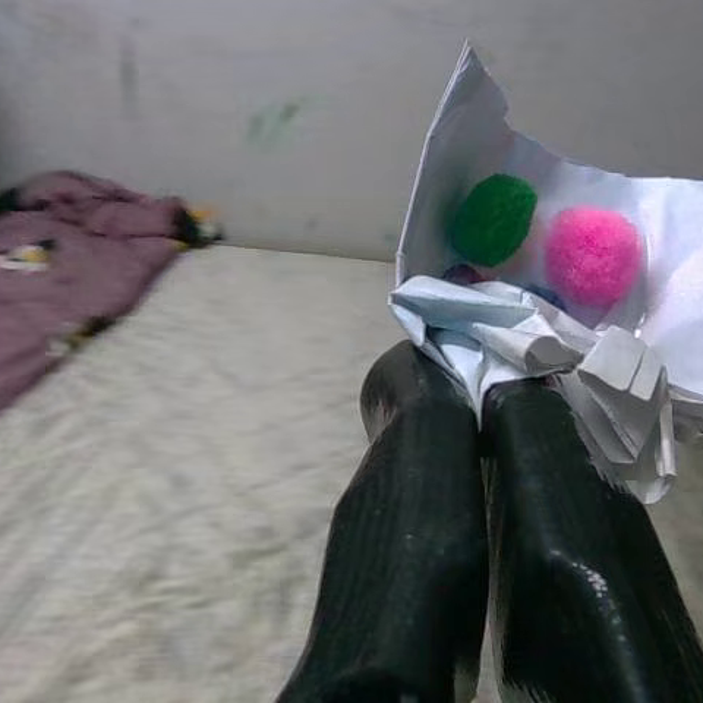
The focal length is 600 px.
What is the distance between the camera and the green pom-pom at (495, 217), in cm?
About 12.8 cm
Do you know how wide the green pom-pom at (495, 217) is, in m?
About 0.016 m
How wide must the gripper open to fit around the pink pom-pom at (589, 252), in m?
About 0.023 m
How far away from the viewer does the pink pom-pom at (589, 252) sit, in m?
About 0.134 m
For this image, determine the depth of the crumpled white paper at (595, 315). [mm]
About 133 mm
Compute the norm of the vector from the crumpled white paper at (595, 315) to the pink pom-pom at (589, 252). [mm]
About 14 mm
